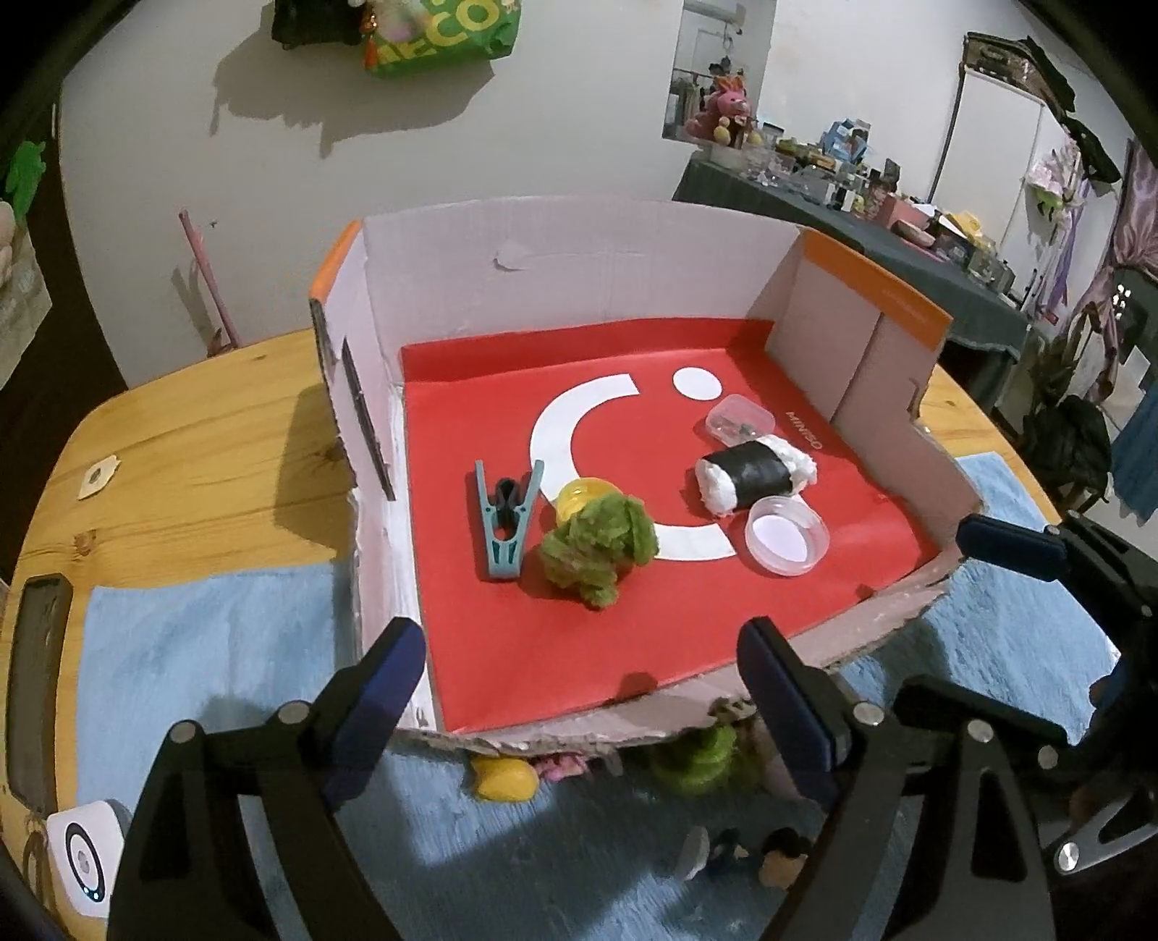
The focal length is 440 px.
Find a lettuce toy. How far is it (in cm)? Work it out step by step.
Pixel: (609, 537)
Endpoints: (562, 588), (640, 501)
Size in pixels = √((640 - 562)² + (588 - 501)²) = 117 px
True size ≈ 4.3 cm
Depth = focal length × true size / size in pixels = 440 × 4.3 / 117 = 16.2 cm
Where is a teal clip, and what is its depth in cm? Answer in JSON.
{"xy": [508, 514], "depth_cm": 18.7}
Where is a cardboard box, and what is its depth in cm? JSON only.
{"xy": [476, 302], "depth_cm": 22.6}
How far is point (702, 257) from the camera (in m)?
0.241
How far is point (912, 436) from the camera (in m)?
0.199
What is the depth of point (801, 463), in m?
0.203
